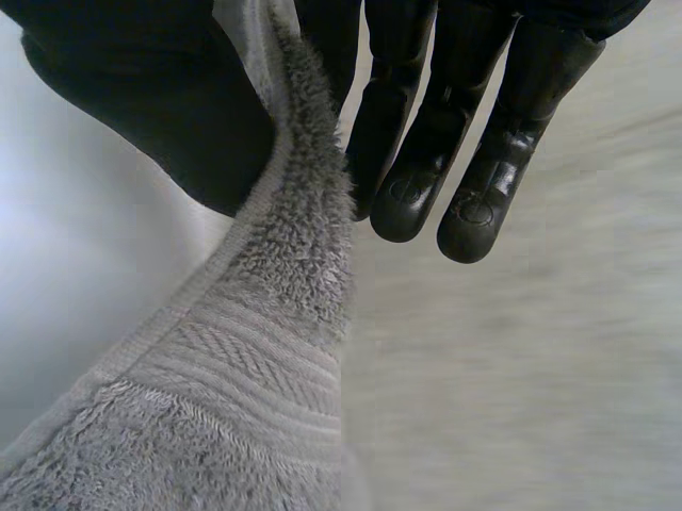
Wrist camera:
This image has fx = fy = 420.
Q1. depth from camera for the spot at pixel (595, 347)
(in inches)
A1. approximately 20 in

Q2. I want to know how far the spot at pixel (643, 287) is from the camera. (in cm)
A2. approximately 51 cm

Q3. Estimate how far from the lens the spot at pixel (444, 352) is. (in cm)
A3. approximately 56 cm

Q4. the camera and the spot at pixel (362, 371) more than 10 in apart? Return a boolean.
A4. true

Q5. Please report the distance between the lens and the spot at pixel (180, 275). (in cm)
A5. approximately 57 cm

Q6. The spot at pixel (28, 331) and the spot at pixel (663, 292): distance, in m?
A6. approximately 0.66 m

